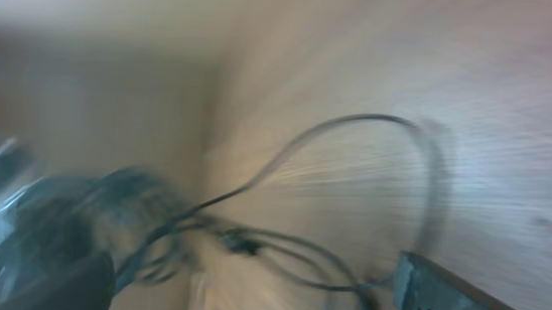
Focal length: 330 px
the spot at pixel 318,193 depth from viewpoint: 12.7 inches
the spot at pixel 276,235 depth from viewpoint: 15.8 inches
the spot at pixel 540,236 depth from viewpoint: 5.9 inches
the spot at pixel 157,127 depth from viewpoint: 35.8 inches
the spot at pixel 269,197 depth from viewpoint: 17.1 inches
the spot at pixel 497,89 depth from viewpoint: 6.8 inches
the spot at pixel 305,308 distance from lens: 12.7 inches
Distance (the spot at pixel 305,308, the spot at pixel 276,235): 3.9 inches
